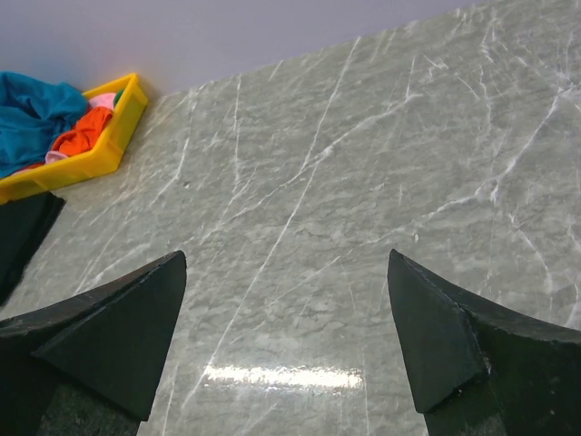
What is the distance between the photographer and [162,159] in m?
0.639

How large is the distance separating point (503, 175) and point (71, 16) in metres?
0.789

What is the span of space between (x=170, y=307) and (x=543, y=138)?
41.8 cm

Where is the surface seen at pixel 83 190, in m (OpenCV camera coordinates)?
(-0.412, -0.051, 0.681)

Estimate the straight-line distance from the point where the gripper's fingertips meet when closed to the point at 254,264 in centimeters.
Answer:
28.7

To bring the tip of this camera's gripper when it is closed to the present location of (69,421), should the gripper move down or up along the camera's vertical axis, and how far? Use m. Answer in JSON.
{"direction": "down", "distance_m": 0.026}

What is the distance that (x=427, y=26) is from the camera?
1.875 ft

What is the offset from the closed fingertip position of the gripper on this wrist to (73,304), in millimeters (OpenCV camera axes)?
(-52, 4, -60)

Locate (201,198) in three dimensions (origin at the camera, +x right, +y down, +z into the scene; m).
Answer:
(-0.144, -0.028, 0.536)

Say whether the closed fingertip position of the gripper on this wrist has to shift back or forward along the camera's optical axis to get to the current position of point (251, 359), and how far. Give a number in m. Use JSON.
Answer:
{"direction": "forward", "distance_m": 0.214}

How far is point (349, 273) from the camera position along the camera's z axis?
0.376 metres

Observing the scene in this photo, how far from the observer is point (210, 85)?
0.731 metres

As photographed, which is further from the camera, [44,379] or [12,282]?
[12,282]

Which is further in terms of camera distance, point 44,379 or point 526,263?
point 526,263

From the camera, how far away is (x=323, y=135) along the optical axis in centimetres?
51.5

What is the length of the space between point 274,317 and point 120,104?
56.0cm

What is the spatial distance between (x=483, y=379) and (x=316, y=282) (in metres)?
0.316

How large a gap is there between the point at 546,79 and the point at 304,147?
31.1 centimetres

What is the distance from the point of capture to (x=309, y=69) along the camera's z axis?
62.7 centimetres

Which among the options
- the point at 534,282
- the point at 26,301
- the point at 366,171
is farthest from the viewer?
the point at 26,301

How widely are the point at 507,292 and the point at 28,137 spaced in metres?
0.830

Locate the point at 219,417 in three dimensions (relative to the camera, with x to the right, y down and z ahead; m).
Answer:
(-0.076, 0.194, 0.342)

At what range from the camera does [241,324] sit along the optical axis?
390 mm

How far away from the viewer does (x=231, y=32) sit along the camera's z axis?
655mm

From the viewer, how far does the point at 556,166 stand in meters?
0.358

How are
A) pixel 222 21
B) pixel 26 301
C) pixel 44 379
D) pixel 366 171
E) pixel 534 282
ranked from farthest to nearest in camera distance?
pixel 222 21
pixel 26 301
pixel 366 171
pixel 534 282
pixel 44 379

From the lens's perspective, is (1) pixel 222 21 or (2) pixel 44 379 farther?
(1) pixel 222 21
